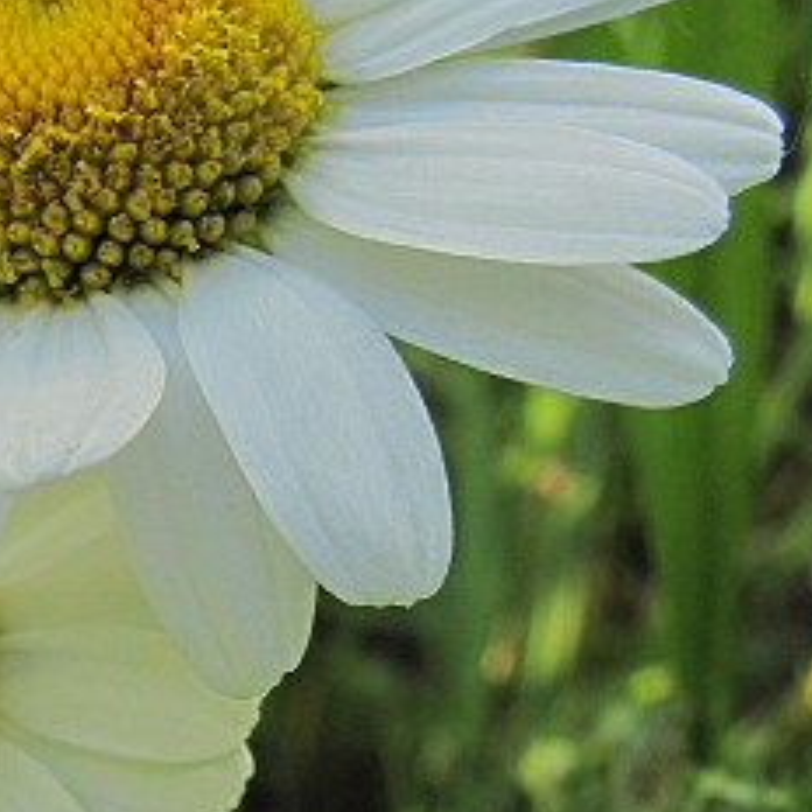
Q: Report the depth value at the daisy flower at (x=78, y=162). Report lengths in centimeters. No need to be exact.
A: The camera is 11 cm from the daisy flower at (x=78, y=162).
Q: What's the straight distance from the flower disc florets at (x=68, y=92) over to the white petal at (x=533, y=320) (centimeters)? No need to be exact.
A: It comes to 2 cm.
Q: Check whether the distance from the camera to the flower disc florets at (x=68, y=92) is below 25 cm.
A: yes
